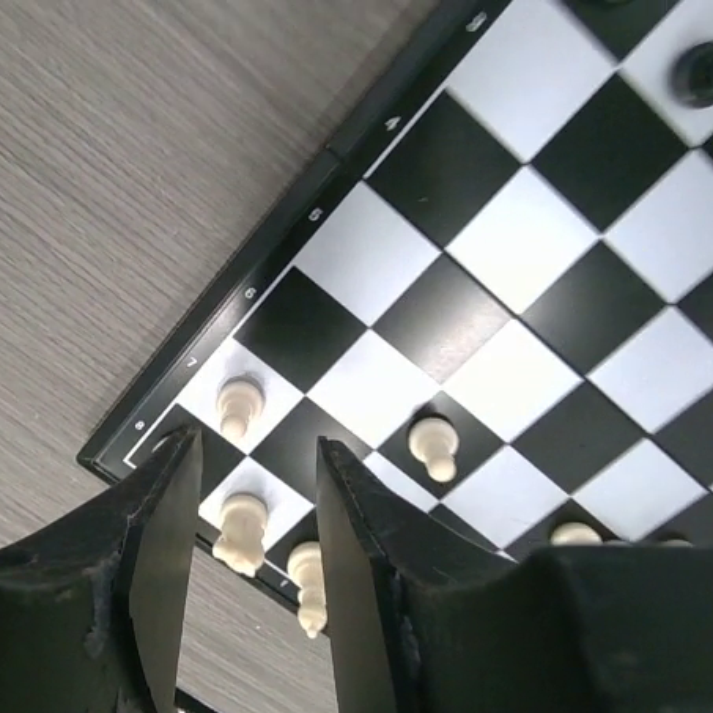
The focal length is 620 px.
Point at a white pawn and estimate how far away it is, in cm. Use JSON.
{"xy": [304, 567], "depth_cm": 22.5}
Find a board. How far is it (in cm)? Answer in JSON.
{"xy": [521, 251], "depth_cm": 18.1}
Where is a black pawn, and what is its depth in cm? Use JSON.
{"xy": [710, 71], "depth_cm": 15.4}
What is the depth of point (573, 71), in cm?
16.2
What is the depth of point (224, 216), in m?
0.202
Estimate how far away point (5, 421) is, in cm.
24.2
